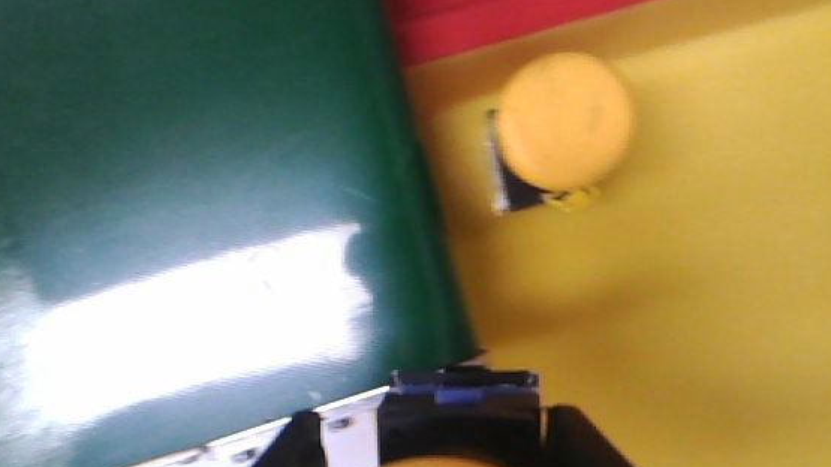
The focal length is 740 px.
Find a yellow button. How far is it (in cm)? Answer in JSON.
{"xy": [566, 114], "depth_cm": 20.2}
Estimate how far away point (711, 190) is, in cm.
27.9
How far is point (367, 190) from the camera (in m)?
0.21
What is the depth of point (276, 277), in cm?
20.7
